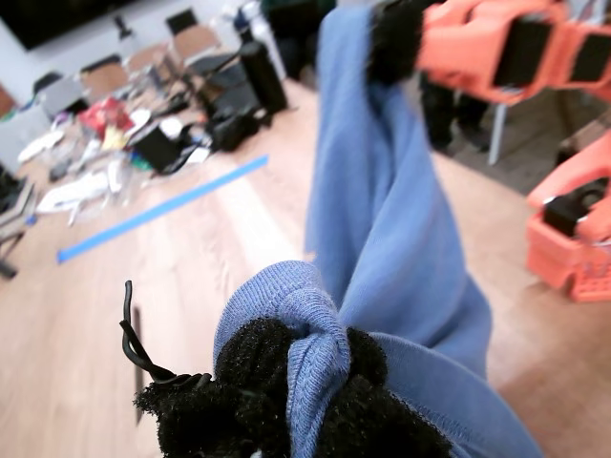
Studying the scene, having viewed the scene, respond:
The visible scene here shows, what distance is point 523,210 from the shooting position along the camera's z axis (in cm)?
46.1

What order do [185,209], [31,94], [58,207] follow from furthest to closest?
[31,94] → [58,207] → [185,209]

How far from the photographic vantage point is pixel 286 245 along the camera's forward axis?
0.573m

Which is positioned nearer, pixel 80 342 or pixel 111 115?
pixel 80 342

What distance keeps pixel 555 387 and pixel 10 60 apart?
3941 millimetres

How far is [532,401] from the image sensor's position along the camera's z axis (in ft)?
1.040

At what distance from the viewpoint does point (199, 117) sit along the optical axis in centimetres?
112.0

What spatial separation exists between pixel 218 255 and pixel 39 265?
0.505 m

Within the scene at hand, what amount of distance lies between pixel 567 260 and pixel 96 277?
78.0cm

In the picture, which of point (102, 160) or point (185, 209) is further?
point (102, 160)

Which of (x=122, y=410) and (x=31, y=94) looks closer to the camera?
(x=122, y=410)

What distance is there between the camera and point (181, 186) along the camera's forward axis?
0.827m

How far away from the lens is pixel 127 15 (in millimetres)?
2965

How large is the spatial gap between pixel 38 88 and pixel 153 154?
2073mm

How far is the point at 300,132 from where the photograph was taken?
0.822m

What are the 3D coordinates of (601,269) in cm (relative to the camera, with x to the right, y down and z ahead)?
(29.6, 4.4, 32.7)

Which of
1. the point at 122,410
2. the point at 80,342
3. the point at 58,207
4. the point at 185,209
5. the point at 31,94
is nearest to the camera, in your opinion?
the point at 122,410

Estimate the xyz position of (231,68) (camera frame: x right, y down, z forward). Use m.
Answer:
(-0.321, -0.685, 1.439)

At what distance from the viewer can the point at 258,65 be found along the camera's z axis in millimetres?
850

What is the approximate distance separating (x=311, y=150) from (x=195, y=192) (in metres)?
0.294

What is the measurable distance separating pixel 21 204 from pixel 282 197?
2.805ft

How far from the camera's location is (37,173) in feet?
4.027

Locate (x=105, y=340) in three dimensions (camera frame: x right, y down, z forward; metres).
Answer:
(-0.335, 0.192, 0.555)
